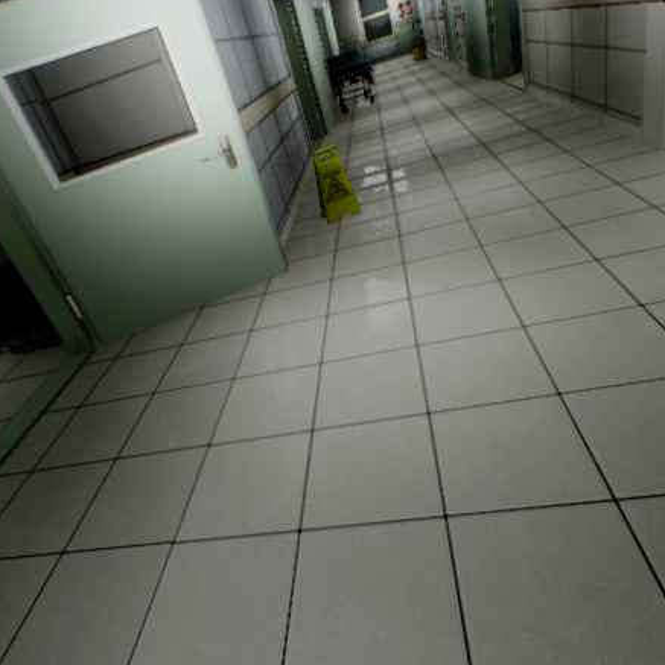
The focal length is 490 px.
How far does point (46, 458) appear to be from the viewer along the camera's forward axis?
247 centimetres

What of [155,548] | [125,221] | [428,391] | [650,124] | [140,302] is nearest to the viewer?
[155,548]

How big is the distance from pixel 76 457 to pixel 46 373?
1236 millimetres

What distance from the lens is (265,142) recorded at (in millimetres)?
4380

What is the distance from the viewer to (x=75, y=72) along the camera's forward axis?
3217 mm

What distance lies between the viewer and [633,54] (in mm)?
3899

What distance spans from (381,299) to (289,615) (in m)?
1.89

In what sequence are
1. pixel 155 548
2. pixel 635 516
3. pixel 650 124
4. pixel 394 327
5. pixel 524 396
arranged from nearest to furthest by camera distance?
pixel 635 516, pixel 155 548, pixel 524 396, pixel 394 327, pixel 650 124

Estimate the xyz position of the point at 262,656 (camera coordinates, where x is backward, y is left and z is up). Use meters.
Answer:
(-1.39, 0.20, -0.92)

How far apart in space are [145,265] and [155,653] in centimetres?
243

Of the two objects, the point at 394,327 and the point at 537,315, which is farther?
the point at 394,327

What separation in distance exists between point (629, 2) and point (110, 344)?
181 inches

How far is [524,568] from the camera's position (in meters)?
1.43

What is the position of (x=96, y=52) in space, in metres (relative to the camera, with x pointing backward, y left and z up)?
(-3.15, 1.59, 1.88)

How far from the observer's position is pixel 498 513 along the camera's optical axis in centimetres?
159

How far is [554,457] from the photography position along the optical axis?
5.63ft

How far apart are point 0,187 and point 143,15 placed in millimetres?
1336

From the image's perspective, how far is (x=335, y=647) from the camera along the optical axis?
136 cm

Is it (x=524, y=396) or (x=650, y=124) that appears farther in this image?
(x=650, y=124)

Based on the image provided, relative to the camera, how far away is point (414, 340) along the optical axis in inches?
99.1

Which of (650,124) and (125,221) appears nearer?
(125,221)

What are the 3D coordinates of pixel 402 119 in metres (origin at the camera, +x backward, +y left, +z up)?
(-7.72, -1.08, 3.36)

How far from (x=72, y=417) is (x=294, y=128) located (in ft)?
14.7
